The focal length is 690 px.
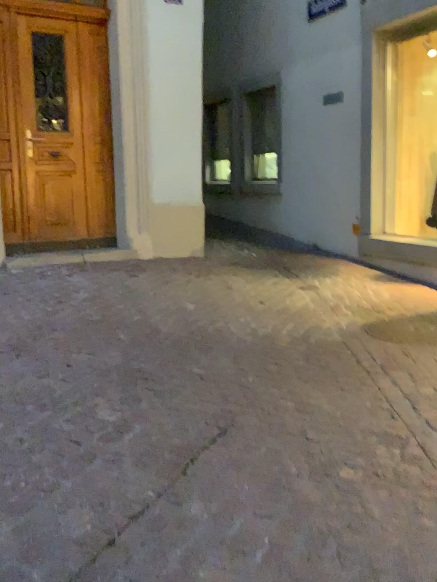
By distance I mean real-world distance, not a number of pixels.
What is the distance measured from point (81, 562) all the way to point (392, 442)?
1.46m

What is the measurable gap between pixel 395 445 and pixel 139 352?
1513 millimetres

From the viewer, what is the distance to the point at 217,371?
3.62 meters

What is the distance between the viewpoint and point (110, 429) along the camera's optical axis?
286 cm

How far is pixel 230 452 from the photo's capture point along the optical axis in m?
2.75

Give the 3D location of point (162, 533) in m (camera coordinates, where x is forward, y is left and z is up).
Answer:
(2.18, 0.18, -0.76)

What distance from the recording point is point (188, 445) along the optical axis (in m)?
2.77

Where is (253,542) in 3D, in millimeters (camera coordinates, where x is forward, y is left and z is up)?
(2166, -107, -780)

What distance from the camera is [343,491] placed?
252 centimetres

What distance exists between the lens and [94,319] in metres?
4.30

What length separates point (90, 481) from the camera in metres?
2.45

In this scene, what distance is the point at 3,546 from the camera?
2052 millimetres

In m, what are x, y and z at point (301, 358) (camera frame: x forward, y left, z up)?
(3.91, -0.47, -0.38)

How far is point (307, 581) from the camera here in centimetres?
200
